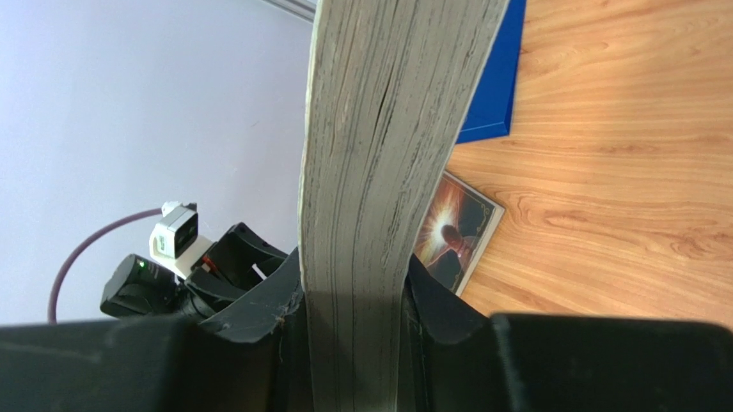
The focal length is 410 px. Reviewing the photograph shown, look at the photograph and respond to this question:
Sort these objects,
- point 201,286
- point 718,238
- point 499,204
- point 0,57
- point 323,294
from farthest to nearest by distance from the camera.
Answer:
point 0,57 → point 499,204 → point 201,286 → point 718,238 → point 323,294

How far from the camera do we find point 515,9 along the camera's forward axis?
55.9cm

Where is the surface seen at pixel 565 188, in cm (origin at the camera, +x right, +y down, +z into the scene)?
(21.8, -2.0, 45.1)

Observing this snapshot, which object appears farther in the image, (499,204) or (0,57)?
(0,57)

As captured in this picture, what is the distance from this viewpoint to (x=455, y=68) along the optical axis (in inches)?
2.85

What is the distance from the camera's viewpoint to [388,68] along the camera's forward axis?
71mm

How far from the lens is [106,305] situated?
1.486 ft

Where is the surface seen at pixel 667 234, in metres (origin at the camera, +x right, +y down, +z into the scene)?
(0.263, 0.025, 0.359)

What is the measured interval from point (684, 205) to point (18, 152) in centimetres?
97.5

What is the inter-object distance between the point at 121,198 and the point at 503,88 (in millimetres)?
735

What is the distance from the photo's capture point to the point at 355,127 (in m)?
0.075

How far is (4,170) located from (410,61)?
92.2 centimetres

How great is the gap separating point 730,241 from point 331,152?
38.2 cm

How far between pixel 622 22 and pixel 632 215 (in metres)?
0.208

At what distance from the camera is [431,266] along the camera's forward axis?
11.5cm

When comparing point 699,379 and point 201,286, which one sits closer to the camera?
point 699,379

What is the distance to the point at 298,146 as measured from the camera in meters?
0.952

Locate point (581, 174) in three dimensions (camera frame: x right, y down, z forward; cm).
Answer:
(22.9, -3.3, 43.9)

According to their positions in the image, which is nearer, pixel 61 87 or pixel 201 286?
pixel 201 286

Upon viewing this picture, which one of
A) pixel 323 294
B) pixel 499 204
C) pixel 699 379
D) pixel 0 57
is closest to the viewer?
pixel 699 379

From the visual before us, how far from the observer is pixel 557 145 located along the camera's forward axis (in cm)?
46.9

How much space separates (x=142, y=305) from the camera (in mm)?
450

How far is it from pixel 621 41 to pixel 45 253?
0.976 metres
